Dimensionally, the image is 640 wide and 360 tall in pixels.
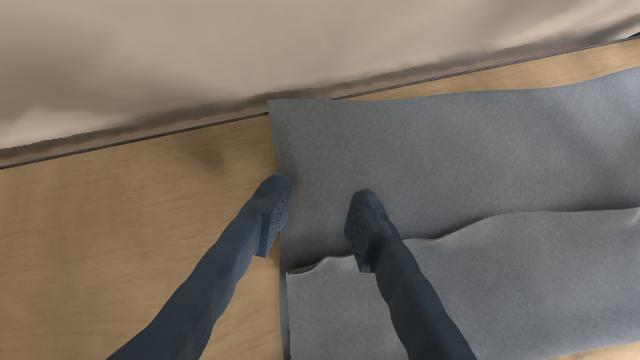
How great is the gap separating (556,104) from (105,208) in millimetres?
330

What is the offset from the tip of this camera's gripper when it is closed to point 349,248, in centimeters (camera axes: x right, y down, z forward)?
(2.1, 3.2, 3.2)

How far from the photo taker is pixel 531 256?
0.22 m

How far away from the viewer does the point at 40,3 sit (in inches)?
3.69

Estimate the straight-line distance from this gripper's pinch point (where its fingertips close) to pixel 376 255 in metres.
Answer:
0.05

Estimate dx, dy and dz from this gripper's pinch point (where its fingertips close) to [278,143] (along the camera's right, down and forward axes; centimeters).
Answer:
(-2.8, -4.1, 3.1)

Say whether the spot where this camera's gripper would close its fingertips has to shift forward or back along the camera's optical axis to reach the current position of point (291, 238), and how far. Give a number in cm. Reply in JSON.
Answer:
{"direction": "forward", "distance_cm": 2.8}

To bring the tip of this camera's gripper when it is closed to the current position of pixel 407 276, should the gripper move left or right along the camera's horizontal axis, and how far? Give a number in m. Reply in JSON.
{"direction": "right", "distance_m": 0.035}

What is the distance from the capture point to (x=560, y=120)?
225mm

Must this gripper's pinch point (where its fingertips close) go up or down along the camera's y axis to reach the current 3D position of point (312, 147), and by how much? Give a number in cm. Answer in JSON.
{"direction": "up", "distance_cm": 3.9}

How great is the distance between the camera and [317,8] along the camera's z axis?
0.13m

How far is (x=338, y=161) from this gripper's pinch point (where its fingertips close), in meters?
0.05

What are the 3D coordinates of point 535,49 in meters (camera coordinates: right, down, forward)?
(0.188, -0.114, 0.261)

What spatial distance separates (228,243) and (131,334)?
142 millimetres

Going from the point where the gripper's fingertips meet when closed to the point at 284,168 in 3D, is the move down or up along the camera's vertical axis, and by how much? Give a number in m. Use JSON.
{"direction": "up", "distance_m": 0.024}

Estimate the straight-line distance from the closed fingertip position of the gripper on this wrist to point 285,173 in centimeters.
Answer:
4.3

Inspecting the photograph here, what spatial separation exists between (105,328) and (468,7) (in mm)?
290

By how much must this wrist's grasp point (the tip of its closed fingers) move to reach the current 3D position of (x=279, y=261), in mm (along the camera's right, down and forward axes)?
(-27, 40, 29)

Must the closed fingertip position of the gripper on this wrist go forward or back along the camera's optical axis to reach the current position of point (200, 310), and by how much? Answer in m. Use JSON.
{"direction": "back", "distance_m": 0.091}

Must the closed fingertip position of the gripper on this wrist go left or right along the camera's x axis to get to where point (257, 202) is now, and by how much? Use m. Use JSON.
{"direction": "left", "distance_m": 0.029}
